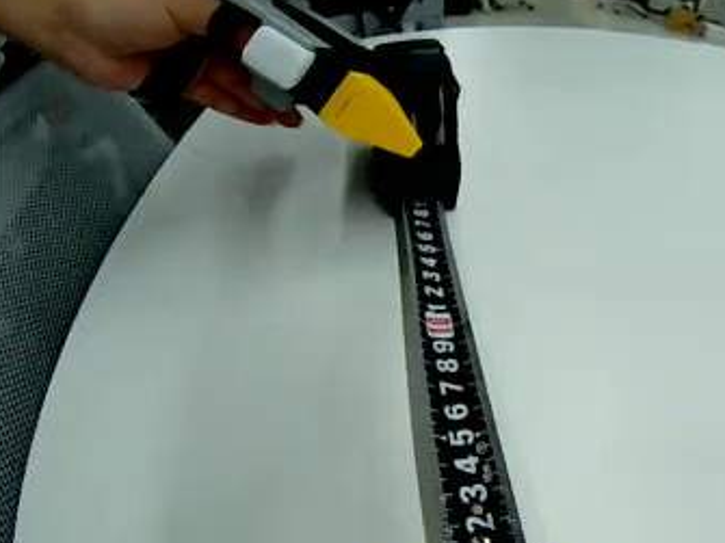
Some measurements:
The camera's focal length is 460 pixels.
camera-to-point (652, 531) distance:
10.6 centimetres
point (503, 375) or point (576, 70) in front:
point (503, 375)
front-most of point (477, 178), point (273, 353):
point (273, 353)
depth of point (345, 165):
32.0 centimetres
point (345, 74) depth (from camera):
21.2 centimetres
